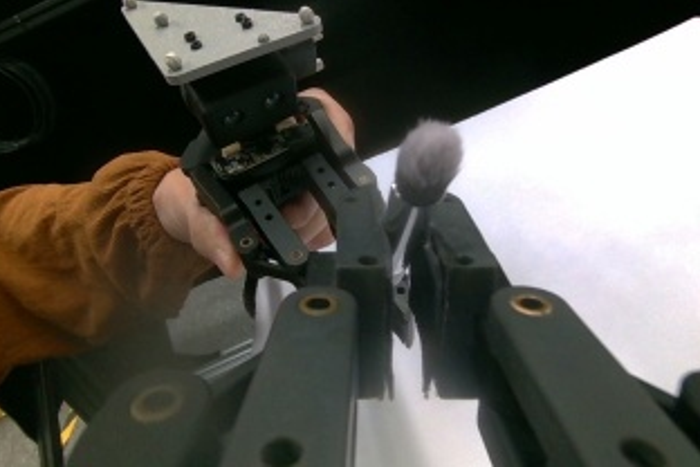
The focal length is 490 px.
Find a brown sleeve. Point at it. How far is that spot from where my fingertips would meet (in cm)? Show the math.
Where the fingertips would meet: at (390, 225), depth ~ 11.2 cm
Brown sleeve: at (23, 270), depth ~ 34.5 cm
Ahead = object depth - fingertip depth = 34.5 - 11.2 = 23.3 cm
Right of the fingertips ~ -24.2 cm
Down from the fingertips ~ 4.6 cm
Straight-line distance = sqrt(ahead**2 + right**2 + down**2) = sqrt(23.3**2 + (-24.2)**2 + 4.6**2) = 33.9 cm
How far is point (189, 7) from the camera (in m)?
0.208
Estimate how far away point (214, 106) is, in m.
0.202
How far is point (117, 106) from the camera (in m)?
0.889
